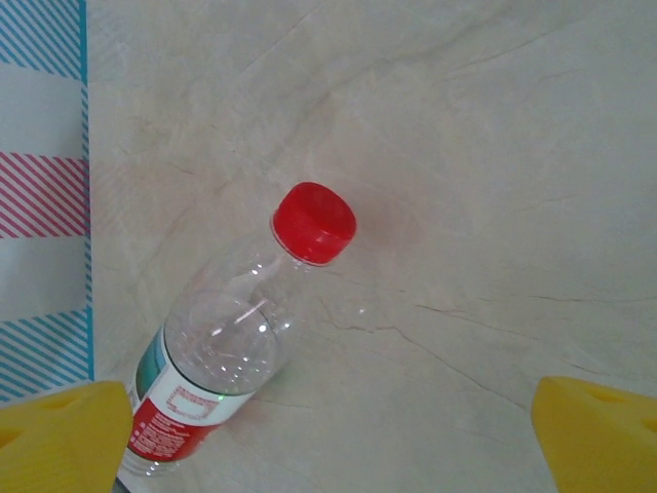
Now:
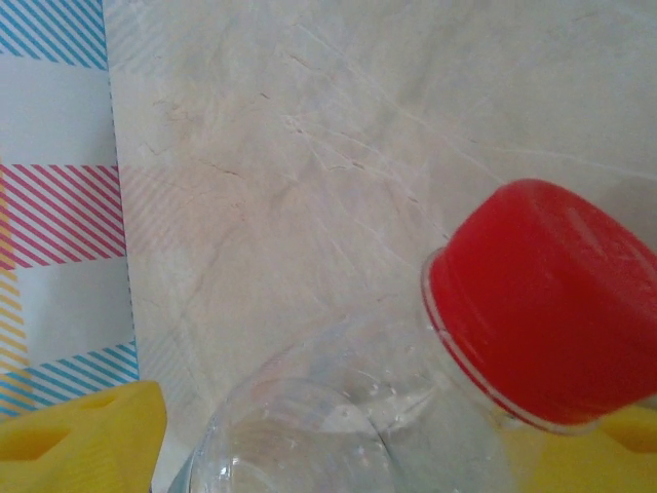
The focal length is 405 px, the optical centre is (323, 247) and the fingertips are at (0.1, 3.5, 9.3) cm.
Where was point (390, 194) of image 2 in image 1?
[279, 190]
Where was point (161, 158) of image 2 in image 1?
[132, 158]
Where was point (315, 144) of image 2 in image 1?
[242, 160]
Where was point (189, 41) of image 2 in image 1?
[163, 81]
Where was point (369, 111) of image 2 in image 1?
[271, 145]
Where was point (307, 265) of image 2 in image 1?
[234, 230]
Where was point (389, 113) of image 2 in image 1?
[280, 148]
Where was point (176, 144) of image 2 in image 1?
[146, 149]
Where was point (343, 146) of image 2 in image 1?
[257, 162]
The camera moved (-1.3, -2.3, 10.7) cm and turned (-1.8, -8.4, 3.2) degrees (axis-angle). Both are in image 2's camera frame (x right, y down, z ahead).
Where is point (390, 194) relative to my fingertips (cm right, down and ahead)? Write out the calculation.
Same point in image 1: (279, 190)
Lens distortion: small
Corrected for the turn = (279, 190) rotated by (1.8, 8.4, -3.2) degrees = (335, 178)
Disparity in x = 335 - 390 = -55 px
Pixels from centre = 335 - 323 = 12 px
Depth = (focal length * move right - pixels from centre * move ahead) / disparity = (405 * (-1.3) - 12 * 10.7) / (-55) = (-526.5 - 128.4) / (-55) = -654.9 / (-55) = 11.9 cm
Right of the camera = (x - centre x) * depth / focal length = (390 - 323) * 11.9 / 405 = 2.0 cm
Down from the camera = (y - centre y) * depth / focal length = (194 - 247) * 11.9 / 405 = -1.6 cm
Offset = (right, down, depth) - fingertips = (2.0, -1.6, 11.9) - (0.1, 3.5, 9.3) = (1.9, -5.1, 2.6) cm
Would the fingertips close on that exact spot? no
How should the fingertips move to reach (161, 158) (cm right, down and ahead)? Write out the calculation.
Same point in image 1: (132, 158)
Lens distortion: small
Corrected for the turn = (132, 158) rotated by (1.8, 8.4, -3.2) degrees = (195, 159)
Disparity in x = 195 - 161 = 34 px
Pixels from centre = 195 - 323 = -128 px
Depth = (focal length * move right - pixels from centre * move ahead) / disparity = (405 * (-1.3) - (-128) * 10.7) / 34 = (-526.5 - (-1369.6)) / 34 = 843.1 / 34 = 24.8 cm
Right of the camera = (x - centre x) * depth / focal length = (161 - 323) * 24.8 / 405 = -9.9 cm
Down from the camera = (y - centre y) * depth / focal length = (158 - 247) * 24.8 / 405 = -5.4 cm
Offset = (right, down, depth) - fingertips = (-9.9, -5.4, 24.8) - (0.1, 3.5, 9.3) = (-10.0, -8.9, 15.5) cm
Would the fingertips close on that exact spot? no
